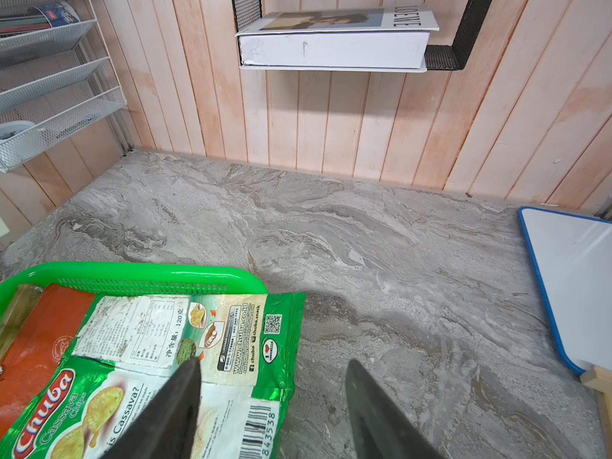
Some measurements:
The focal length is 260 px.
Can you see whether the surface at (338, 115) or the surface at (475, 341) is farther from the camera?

The surface at (338, 115)

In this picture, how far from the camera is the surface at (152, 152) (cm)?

About 74.0 centimetres

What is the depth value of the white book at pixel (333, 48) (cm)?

About 36.4 centimetres

